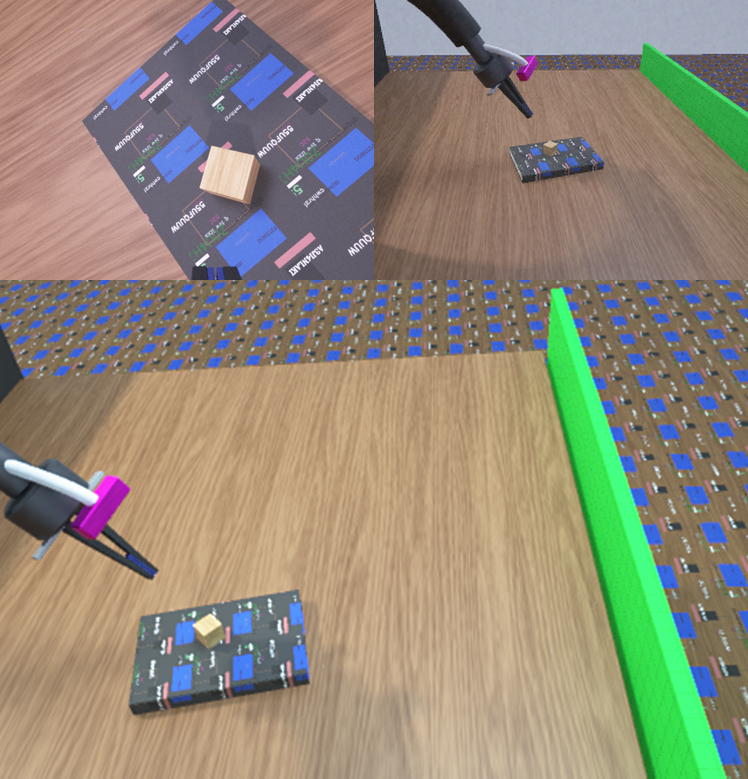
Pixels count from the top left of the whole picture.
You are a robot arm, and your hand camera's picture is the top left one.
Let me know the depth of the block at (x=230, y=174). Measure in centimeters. 20.5 centimeters
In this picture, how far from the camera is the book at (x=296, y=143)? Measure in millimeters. 224 millimeters
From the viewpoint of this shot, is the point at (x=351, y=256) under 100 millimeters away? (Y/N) N
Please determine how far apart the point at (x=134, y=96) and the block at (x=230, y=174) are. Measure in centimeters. 10.9 centimeters
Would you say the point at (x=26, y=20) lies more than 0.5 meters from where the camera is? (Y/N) N
